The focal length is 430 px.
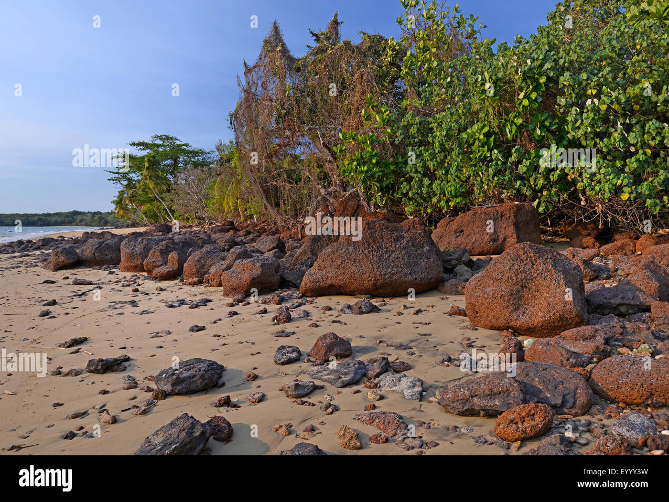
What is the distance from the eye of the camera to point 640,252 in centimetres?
706

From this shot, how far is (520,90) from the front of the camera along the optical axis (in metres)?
7.58

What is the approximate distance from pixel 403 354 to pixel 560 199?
5.89 metres

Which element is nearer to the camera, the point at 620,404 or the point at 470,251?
the point at 620,404

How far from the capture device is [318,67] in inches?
494

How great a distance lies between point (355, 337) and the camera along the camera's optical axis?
4376mm

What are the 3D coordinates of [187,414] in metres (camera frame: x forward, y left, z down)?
(2.72, 0.94, 1.05)

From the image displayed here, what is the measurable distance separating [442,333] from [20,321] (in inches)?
225

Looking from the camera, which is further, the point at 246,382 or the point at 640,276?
the point at 640,276

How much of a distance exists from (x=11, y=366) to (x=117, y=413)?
76.6 inches

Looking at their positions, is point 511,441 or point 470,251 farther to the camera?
point 470,251

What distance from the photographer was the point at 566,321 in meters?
3.98

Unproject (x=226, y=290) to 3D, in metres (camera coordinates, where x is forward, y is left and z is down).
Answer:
(6.52, 1.65, 0.61)

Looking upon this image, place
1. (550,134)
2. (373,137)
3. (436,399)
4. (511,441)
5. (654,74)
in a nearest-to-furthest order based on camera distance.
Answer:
1. (511,441)
2. (436,399)
3. (654,74)
4. (550,134)
5. (373,137)

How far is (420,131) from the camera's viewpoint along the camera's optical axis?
9747mm

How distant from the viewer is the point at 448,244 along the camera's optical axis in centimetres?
842

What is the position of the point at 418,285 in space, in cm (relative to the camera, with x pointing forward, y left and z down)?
(587, -115, 48)

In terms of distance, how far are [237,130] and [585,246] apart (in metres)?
11.4

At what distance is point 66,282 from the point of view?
8908 millimetres

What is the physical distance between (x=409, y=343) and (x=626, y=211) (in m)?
6.31

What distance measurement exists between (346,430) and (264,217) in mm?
14518

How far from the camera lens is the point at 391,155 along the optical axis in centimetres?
1045

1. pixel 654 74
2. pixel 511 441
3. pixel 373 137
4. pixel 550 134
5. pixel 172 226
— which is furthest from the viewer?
pixel 172 226
